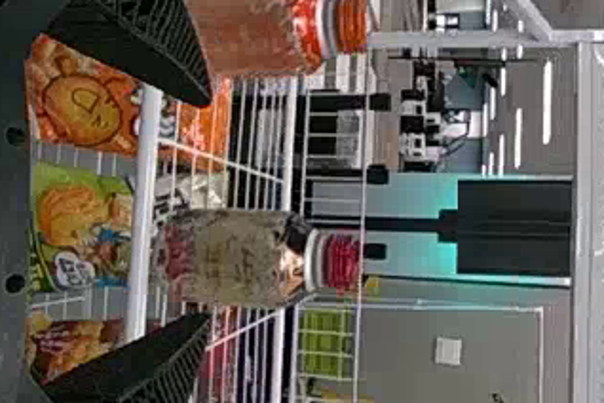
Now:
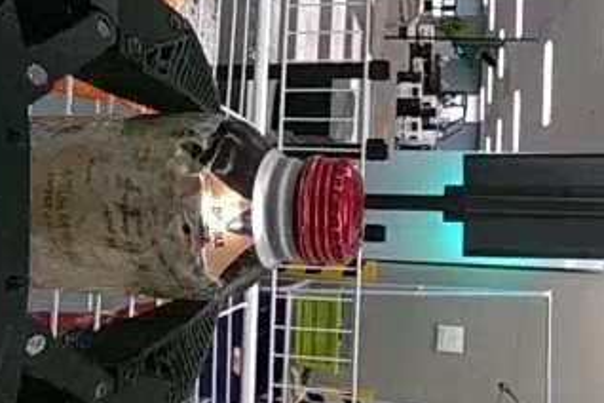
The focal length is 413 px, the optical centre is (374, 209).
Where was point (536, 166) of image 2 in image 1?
[524, 192]
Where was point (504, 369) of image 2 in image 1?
[497, 380]
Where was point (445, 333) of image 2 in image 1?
[443, 346]
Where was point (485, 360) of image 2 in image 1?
[480, 372]
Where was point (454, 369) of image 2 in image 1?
[452, 380]
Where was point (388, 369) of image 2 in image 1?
[388, 380]
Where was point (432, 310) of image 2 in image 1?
[431, 324]
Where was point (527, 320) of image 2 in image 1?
[520, 334]
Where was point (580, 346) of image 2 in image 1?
hidden
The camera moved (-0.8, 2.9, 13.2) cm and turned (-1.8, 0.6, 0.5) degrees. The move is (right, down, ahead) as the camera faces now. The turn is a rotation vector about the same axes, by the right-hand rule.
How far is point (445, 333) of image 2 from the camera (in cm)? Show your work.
In image 1: (443, 346)
Lens distortion: small
With the camera's turn undone = (443, 346) rotated by (1.8, -0.6, -0.5) degrees = (439, 331)
Parallax in x = 439 - 445 = -6 px, too small to triangulate
Estimated depth ≈ 190.6 cm
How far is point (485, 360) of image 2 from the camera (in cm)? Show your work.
In image 1: (480, 372)
Lens distortion: small
With the camera's turn undone = (480, 372) rotated by (1.8, -0.6, -0.5) degrees = (476, 356)
Parallax in x = 476 - 485 = -9 px, too small to triangulate
Estimated depth ≈ 186.8 cm
